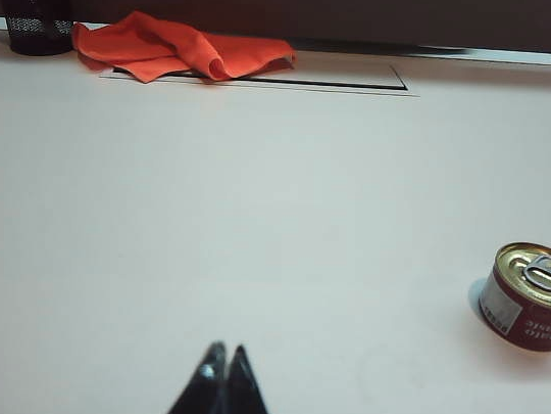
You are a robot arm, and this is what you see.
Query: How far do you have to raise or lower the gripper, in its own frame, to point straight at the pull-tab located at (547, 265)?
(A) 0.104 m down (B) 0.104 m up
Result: A
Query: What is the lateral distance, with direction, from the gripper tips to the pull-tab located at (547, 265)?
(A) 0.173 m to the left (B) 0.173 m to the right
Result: B
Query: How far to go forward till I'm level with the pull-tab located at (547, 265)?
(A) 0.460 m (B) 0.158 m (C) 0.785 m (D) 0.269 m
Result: B
